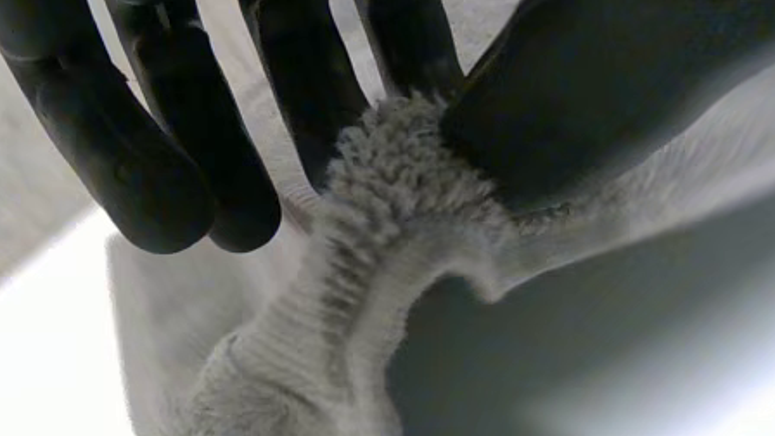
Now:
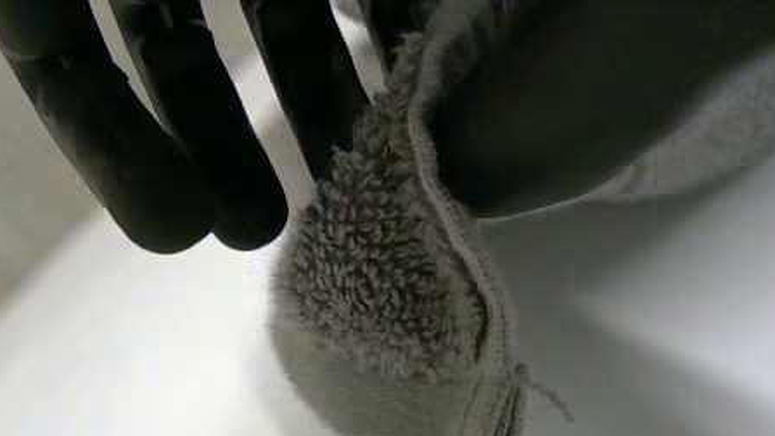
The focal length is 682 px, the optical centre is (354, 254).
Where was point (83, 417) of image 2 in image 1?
out of view
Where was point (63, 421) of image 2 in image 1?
out of view
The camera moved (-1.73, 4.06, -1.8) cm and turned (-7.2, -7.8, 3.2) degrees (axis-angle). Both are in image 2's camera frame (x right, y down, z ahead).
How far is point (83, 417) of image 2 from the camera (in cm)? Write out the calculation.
In image 1: out of view, so can't triangulate
Depth ≈ 34.8 cm
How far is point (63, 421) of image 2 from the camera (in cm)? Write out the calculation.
In image 1: out of view, so can't triangulate
Depth ≈ 36.2 cm
